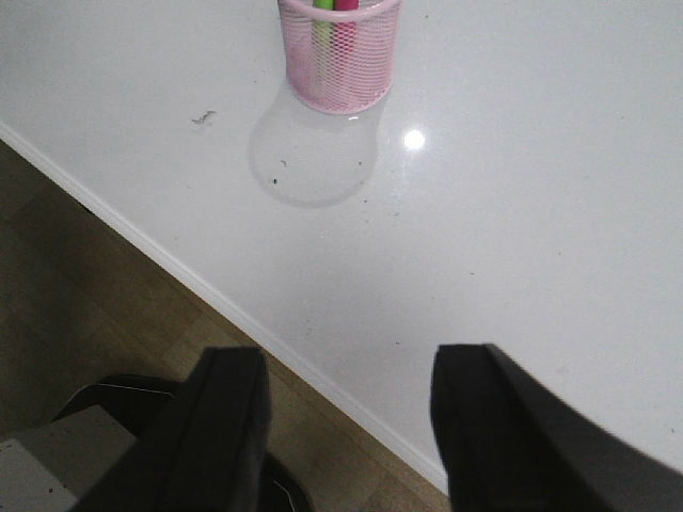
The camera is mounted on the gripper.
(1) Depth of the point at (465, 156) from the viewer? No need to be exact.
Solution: approximately 378 millimeters
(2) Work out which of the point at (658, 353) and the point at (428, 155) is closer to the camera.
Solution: the point at (658, 353)
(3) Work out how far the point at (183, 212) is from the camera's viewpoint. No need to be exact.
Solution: approximately 362 millimeters
